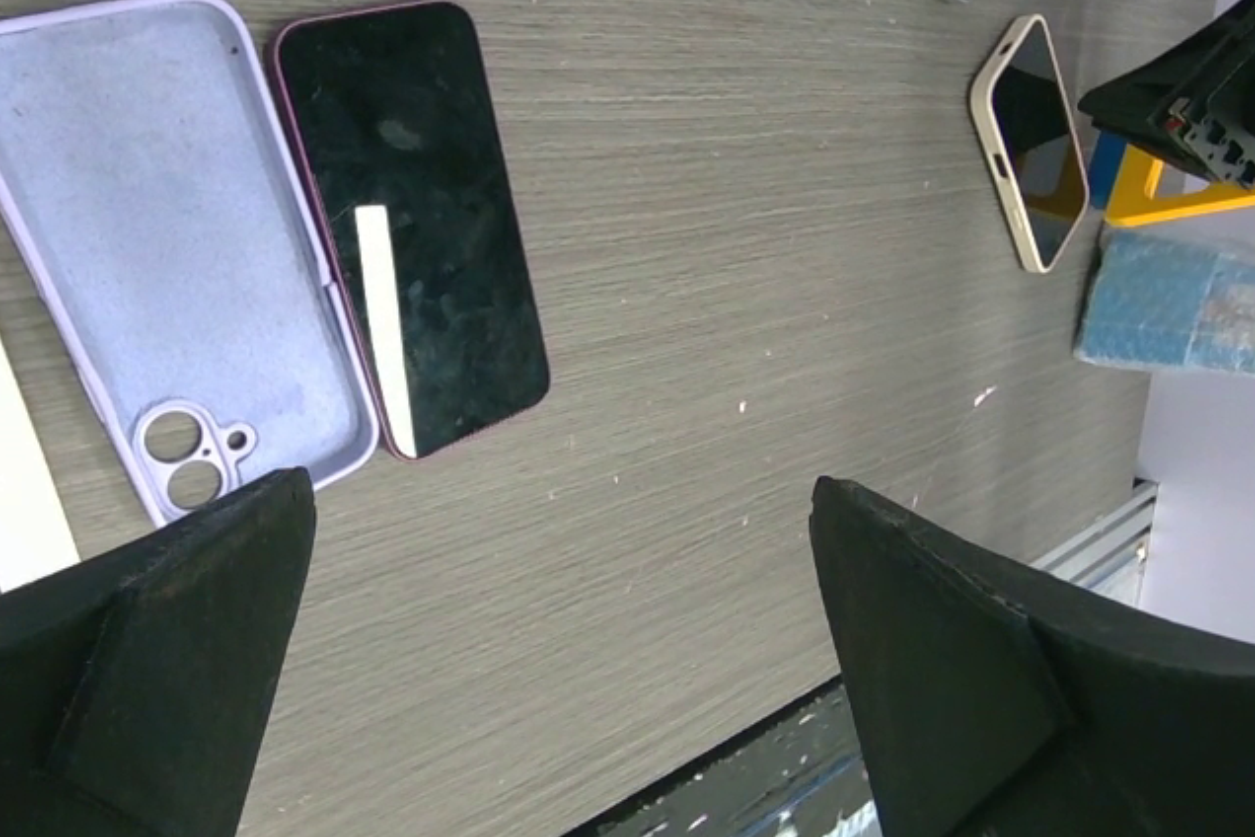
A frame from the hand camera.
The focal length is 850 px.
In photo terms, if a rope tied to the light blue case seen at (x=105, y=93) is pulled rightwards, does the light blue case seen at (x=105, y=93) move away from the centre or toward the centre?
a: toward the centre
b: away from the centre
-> a
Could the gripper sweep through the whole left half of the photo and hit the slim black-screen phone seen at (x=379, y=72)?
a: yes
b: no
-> a
